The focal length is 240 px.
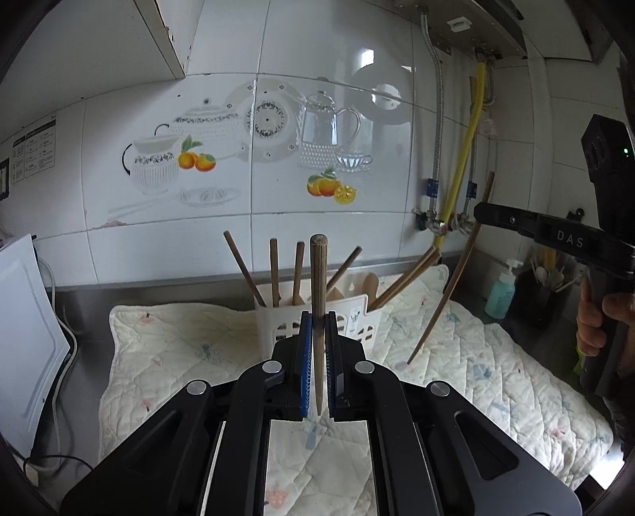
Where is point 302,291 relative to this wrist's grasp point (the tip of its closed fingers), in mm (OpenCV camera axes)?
(-25, 16, 230)

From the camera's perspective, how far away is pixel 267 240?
1.432ft

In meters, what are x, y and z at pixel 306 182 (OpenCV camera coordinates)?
(-0.024, -0.132, 0.423)

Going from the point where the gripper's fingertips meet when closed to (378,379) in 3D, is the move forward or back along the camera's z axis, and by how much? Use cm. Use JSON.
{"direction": "back", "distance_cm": 5.9}

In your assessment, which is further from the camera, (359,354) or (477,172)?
(477,172)

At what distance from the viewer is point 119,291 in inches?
13.28

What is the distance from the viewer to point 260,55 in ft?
1.000

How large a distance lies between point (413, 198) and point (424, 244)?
5.12 inches

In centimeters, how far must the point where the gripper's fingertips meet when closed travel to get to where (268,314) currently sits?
17.5

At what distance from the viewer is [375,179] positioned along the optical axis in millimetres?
469

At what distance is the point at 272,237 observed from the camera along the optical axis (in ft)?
1.433

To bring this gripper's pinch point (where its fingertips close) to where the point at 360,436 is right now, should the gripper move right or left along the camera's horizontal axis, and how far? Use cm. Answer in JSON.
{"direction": "right", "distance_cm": 5.3}

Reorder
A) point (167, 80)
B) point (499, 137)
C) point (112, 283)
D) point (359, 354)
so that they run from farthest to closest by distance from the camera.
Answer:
point (499, 137) > point (112, 283) > point (167, 80) > point (359, 354)

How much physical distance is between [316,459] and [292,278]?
31.6 centimetres

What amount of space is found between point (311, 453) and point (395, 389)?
255mm

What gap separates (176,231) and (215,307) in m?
0.151

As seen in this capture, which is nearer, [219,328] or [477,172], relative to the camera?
[219,328]

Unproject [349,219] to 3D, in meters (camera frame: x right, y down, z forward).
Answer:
(0.059, -0.074, 0.480)

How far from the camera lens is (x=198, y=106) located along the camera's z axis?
1.005 feet

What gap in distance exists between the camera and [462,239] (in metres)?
0.628

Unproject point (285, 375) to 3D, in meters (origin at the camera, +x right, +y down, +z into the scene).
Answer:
(-0.012, 0.042, 0.079)

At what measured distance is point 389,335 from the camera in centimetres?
46.2

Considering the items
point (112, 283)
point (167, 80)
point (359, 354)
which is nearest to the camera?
point (359, 354)

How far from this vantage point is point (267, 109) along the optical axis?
0.350 meters

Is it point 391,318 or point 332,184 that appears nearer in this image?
point 332,184

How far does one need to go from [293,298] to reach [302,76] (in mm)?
376

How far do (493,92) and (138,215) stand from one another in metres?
0.836
